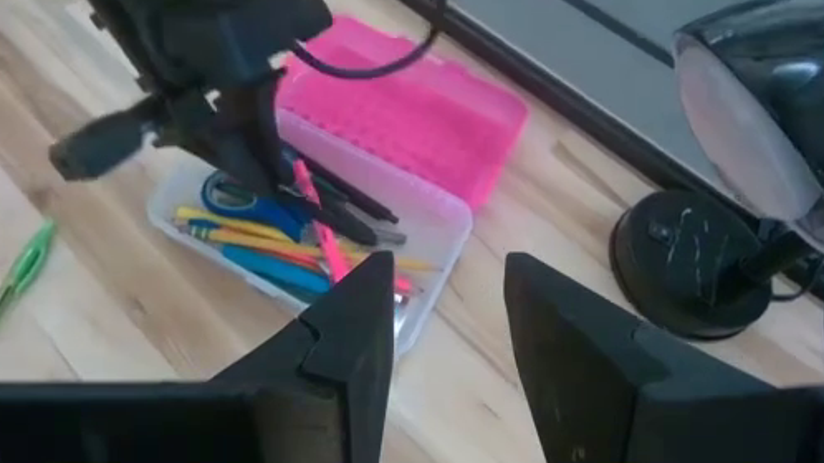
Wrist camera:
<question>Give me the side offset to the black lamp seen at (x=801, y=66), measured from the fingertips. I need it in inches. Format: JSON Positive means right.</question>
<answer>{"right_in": 5.9}</answer>
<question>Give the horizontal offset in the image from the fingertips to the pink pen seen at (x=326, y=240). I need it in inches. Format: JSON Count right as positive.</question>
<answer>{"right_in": -2.6}</answer>
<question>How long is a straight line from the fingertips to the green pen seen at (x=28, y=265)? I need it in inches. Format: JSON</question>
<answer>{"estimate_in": 15.5}</answer>
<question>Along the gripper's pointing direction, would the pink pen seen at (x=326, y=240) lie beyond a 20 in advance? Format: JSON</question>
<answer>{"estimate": false}</answer>
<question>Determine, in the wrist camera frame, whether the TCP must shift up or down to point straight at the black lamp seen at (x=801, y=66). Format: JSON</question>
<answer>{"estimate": "up"}</answer>
